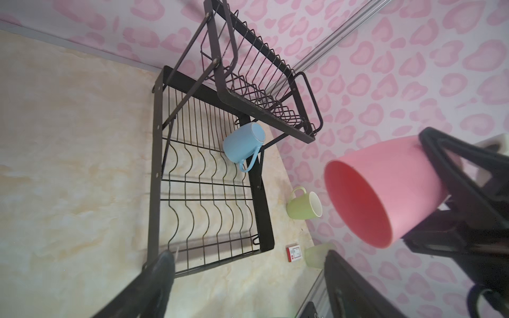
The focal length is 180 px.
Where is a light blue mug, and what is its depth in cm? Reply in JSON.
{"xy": [242, 146], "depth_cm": 46.9}
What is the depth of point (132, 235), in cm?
30.6
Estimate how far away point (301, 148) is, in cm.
78.7
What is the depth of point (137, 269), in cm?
29.5
